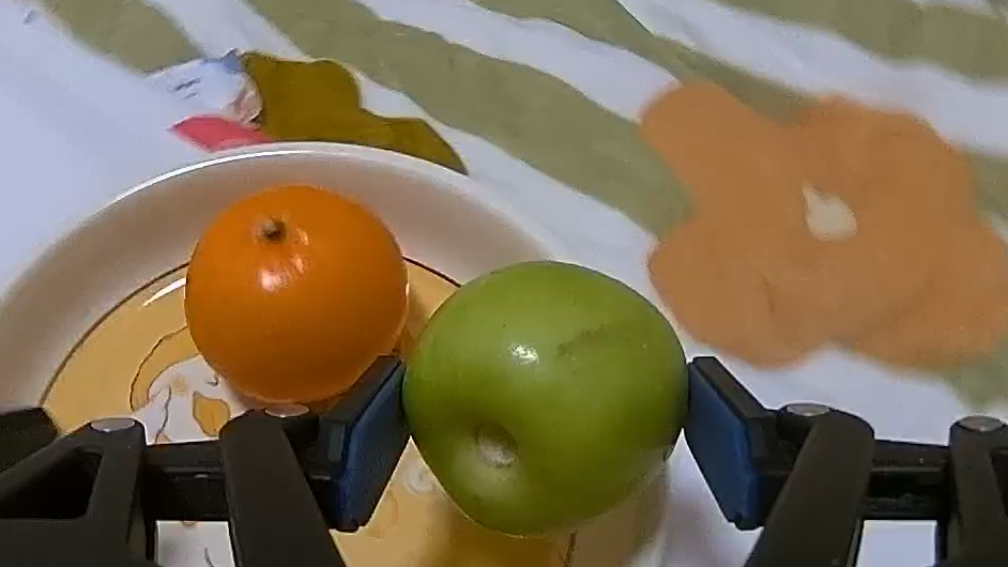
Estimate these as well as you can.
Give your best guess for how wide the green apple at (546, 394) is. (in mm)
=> 47 millimetres
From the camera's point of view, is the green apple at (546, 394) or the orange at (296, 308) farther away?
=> the orange
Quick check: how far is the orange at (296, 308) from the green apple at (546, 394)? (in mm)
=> 95 millimetres
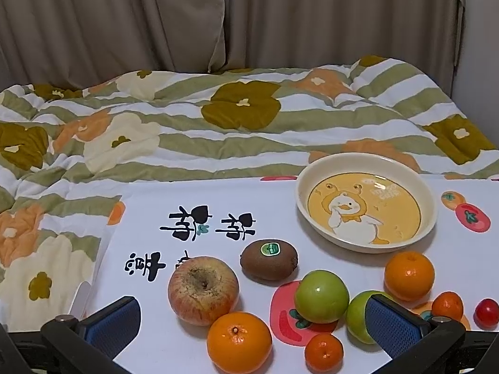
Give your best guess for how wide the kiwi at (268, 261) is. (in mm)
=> 67 millimetres
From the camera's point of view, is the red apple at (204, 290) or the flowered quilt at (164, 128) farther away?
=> the flowered quilt
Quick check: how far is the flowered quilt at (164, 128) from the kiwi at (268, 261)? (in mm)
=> 778 millimetres
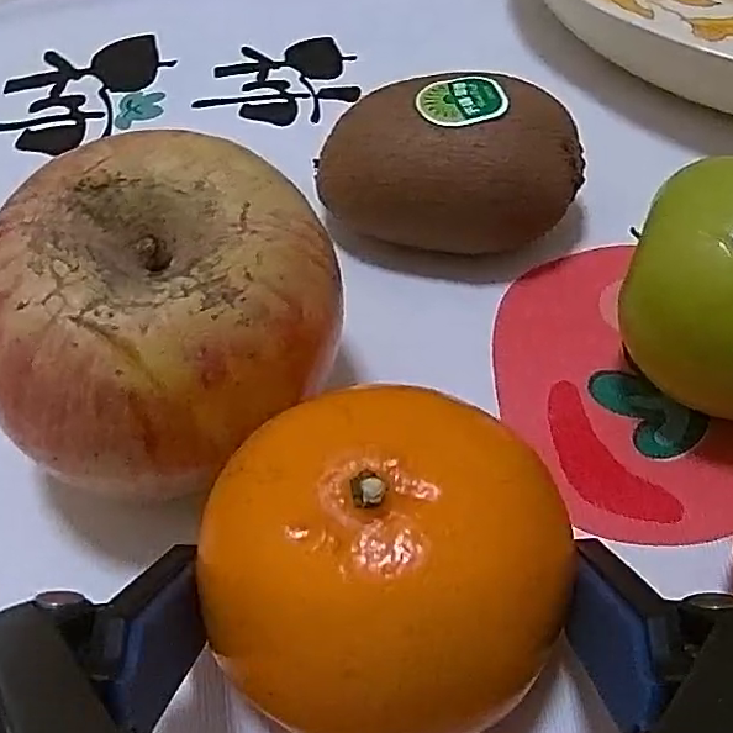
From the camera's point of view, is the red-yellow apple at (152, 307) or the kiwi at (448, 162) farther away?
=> the kiwi
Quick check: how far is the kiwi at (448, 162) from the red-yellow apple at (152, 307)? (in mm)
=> 87 millimetres
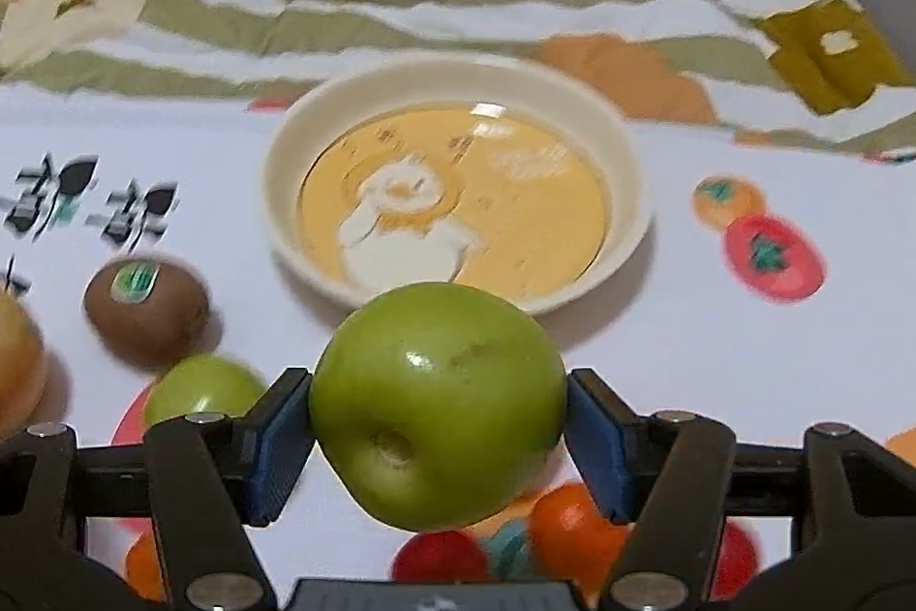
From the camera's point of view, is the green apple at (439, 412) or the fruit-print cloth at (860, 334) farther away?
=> the fruit-print cloth
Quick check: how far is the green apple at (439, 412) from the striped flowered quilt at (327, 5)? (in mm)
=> 848 millimetres
